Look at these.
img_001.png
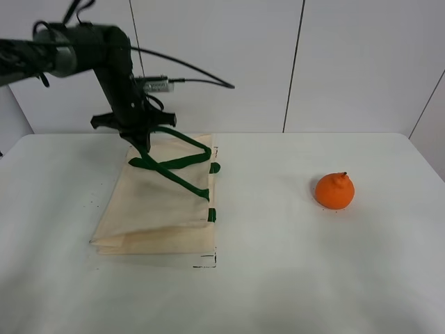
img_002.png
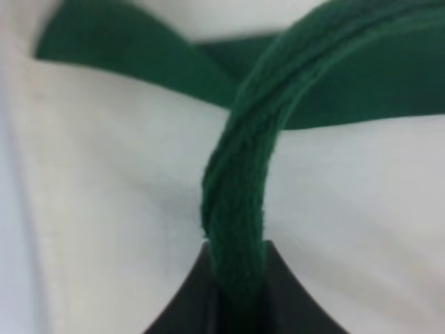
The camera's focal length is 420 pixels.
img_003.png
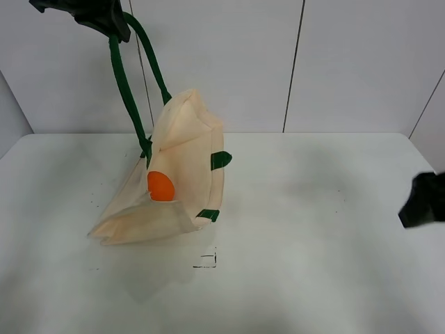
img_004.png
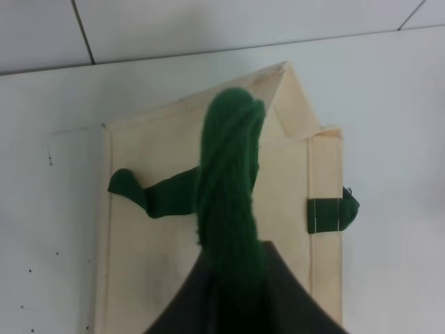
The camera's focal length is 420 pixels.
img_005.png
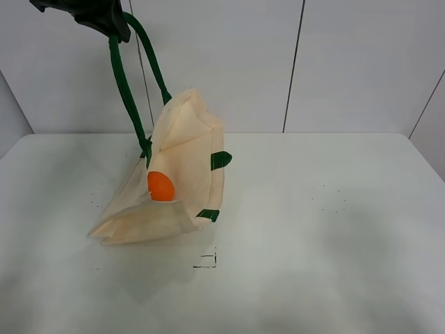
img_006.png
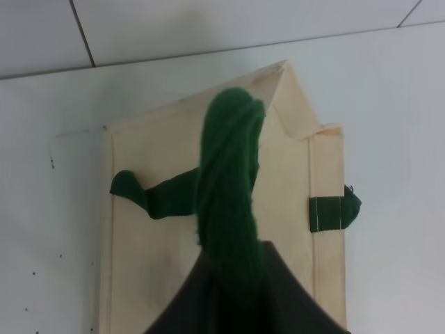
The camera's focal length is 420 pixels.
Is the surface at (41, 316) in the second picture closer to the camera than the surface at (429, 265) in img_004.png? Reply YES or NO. YES.
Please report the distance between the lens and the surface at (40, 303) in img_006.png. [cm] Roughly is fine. Approx. 45cm.
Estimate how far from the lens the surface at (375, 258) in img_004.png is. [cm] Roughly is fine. Approx. 49cm.
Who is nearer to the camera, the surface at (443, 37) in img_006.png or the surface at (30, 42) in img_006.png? The surface at (30, 42) in img_006.png.
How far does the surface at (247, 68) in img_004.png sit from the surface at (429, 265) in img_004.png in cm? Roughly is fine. Approx. 32cm.
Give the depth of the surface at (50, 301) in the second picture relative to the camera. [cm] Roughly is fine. Approx. 22cm.
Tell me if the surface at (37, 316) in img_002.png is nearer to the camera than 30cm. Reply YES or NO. YES.
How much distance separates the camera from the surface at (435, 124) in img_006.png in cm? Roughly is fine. Approx. 54cm.
